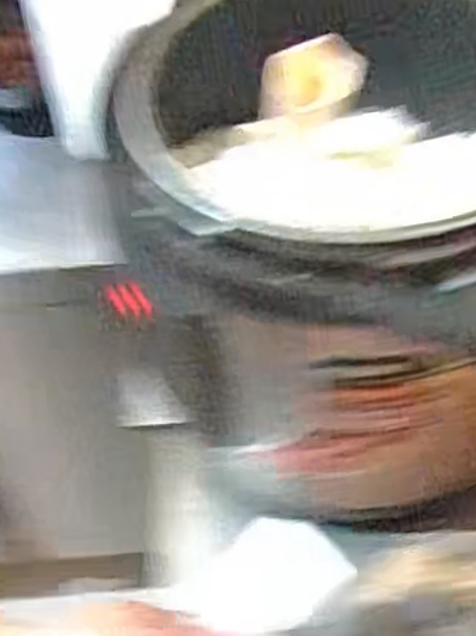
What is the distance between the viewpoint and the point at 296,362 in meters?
0.54

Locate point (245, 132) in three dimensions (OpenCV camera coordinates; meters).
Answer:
(0.005, -0.127, 0.616)

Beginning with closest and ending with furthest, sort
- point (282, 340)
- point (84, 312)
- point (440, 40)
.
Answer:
point (282, 340) < point (440, 40) < point (84, 312)

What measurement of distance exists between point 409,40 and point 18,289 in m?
0.46

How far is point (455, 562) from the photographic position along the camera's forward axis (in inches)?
24.69

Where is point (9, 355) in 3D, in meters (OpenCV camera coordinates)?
(-0.237, 0.039, 0.968)

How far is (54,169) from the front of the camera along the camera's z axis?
3.111 feet

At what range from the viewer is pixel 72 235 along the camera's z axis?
905 millimetres

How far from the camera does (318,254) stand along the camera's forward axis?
49.7 centimetres

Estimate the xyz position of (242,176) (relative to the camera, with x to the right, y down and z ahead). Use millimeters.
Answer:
(4, -99, 630)

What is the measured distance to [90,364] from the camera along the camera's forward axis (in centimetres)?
95.4

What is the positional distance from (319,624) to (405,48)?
404mm

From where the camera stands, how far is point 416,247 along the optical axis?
1.595 ft

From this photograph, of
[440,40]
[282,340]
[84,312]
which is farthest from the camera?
[84,312]

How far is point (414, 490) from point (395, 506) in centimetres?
2.6

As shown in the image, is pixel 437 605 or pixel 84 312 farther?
pixel 84 312

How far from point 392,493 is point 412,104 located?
0.28m

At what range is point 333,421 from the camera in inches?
22.74

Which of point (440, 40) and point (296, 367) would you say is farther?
point (440, 40)

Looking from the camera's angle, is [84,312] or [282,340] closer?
[282,340]

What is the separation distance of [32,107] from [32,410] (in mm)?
339

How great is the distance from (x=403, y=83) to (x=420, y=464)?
0.861 ft

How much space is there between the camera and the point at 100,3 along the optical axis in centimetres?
88.2
